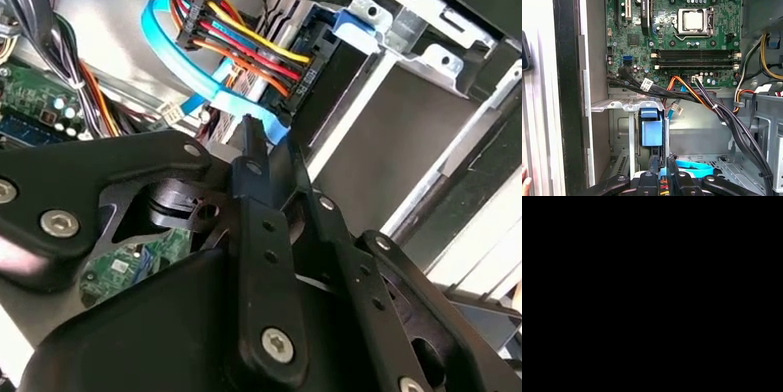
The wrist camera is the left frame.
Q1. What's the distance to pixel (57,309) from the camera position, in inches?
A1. 2.6 inches

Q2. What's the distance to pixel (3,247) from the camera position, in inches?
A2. 2.5 inches

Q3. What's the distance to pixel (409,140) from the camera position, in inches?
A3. 8.9 inches

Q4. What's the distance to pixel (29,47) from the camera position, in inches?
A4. 10.8 inches

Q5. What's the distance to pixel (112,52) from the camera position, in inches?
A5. 11.5 inches

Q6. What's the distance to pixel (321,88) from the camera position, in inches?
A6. 6.5 inches

